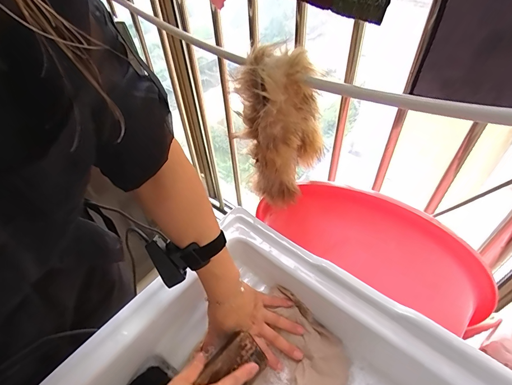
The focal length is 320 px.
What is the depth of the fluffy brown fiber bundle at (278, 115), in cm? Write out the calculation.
Opposite edges: (272, 43), (284, 204)
Actual span ~ 28.8 cm
Span in the image = sqrt((284 - 272)**2 + (204 - 43)**2) = 161 px
Depth = focal length * actual span / span in the image = 320 * 28.8 / 161 = 57.2 cm
